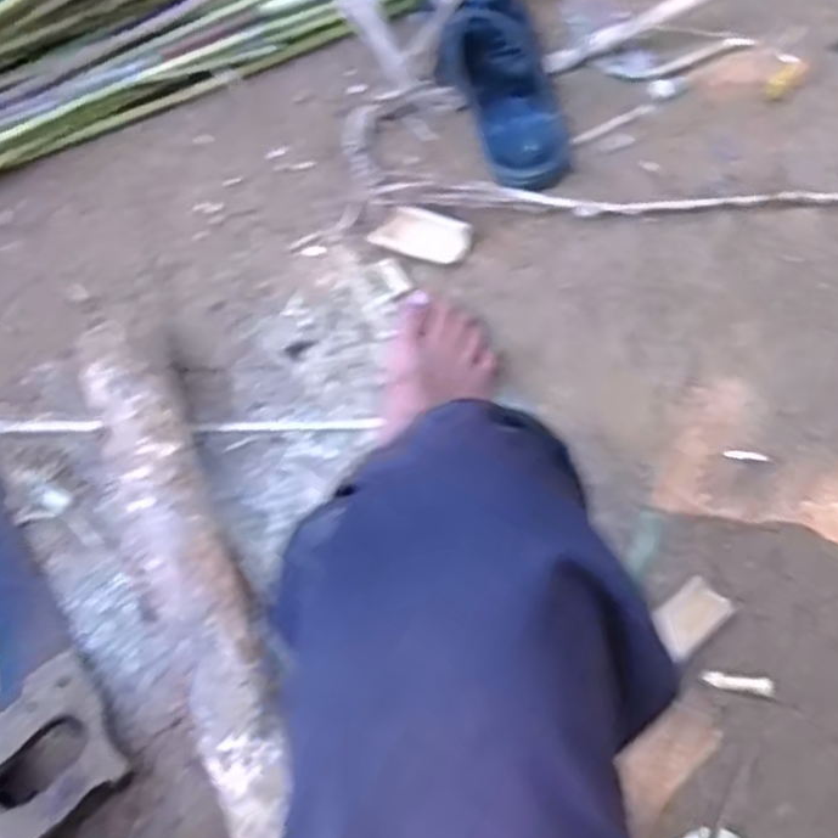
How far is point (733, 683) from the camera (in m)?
0.694
